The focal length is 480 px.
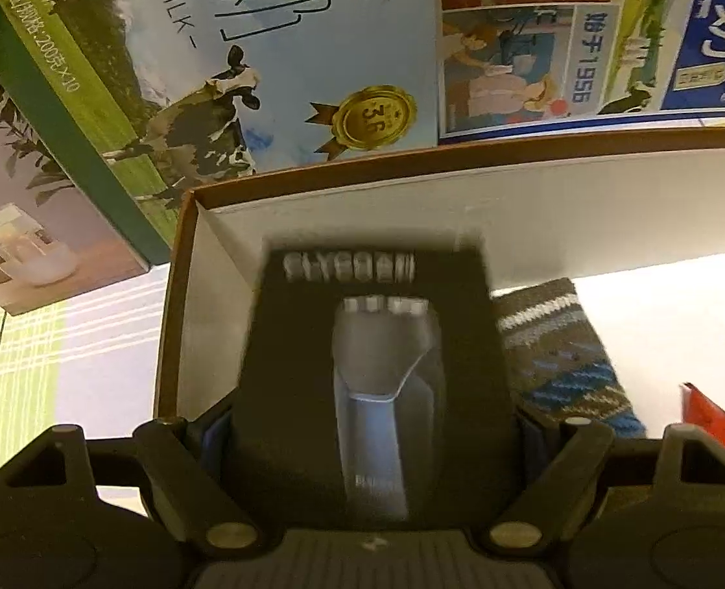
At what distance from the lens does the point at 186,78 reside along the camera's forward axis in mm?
195

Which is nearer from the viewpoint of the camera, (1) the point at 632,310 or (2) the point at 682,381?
(2) the point at 682,381

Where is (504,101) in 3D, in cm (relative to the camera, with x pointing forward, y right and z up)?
(29.7, 9.6, 13.0)

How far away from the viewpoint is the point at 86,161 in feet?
0.71

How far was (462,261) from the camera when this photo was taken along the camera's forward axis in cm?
13.8

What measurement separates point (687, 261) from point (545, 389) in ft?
0.46

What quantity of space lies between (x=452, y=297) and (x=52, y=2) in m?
0.19

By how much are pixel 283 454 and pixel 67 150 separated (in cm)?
19.7

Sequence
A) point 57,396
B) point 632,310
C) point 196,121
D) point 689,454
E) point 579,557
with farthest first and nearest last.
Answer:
point 57,396, point 632,310, point 196,121, point 689,454, point 579,557

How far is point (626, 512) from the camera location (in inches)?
2.34

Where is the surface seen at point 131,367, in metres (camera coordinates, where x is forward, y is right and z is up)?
(0.277, -0.145, -0.046)

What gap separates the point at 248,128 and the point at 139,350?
154mm

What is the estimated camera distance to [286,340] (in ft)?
0.41

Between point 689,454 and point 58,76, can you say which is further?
point 58,76

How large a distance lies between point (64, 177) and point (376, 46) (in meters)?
0.18

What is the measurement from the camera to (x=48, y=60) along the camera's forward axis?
0.16 m

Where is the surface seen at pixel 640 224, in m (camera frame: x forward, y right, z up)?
(0.216, 0.142, 0.035)

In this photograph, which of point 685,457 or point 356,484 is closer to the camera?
point 685,457

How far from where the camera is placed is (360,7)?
18.7 cm

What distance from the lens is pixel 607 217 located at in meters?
0.21

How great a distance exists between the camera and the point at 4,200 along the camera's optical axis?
21.5cm

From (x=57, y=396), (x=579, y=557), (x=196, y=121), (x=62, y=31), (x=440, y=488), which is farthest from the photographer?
(x=57, y=396)

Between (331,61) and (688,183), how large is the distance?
0.593 ft
